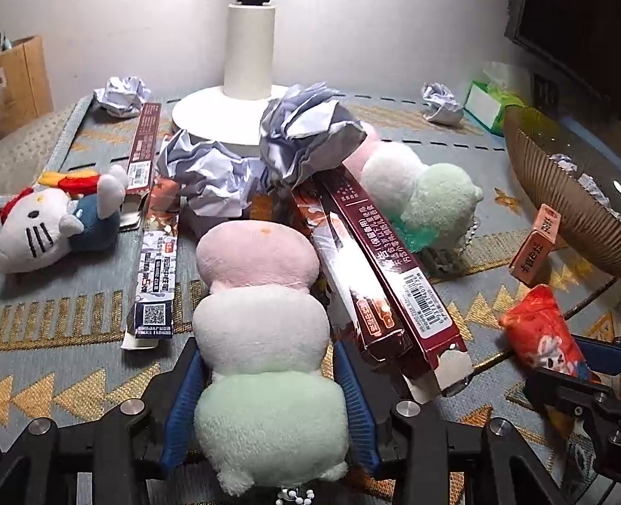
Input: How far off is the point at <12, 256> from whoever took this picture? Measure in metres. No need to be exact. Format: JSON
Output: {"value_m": 0.12}
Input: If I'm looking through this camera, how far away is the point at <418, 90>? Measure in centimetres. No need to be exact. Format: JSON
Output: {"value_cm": 44}
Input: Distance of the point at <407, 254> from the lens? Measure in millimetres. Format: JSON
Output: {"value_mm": 143}
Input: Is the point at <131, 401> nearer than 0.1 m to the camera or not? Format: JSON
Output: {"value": true}
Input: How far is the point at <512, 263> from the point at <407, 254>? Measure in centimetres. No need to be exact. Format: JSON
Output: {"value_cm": 12}
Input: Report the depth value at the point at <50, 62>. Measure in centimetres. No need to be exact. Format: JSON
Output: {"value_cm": 23}
